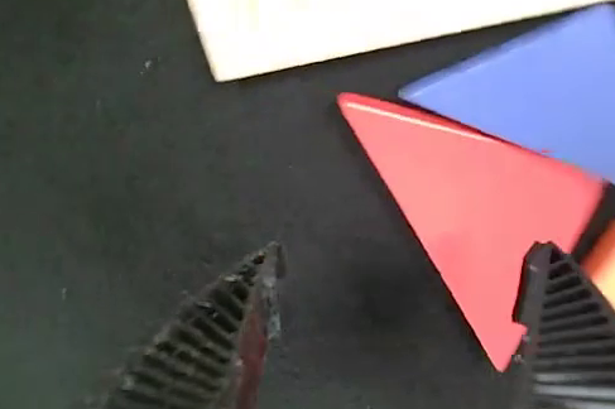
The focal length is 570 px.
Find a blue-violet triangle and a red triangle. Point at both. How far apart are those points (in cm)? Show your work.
Blue-violet triangle: pixel (555, 94), depth: about 13.5 cm
Red triangle: pixel (491, 207), depth: about 15.2 cm
Gap across the image: about 2.9 cm
Depth gap = 15.2 - 13.5 = 1.7 cm
Straight-line distance = sqrt(gap across the image^2 + depth gap^2) = sqrt(2.9^2 + 1.7^2) = 3.4 cm
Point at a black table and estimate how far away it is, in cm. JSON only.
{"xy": [89, 143], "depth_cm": 15.1}
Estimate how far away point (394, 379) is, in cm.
18.9
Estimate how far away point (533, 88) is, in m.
0.134
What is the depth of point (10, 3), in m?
0.134
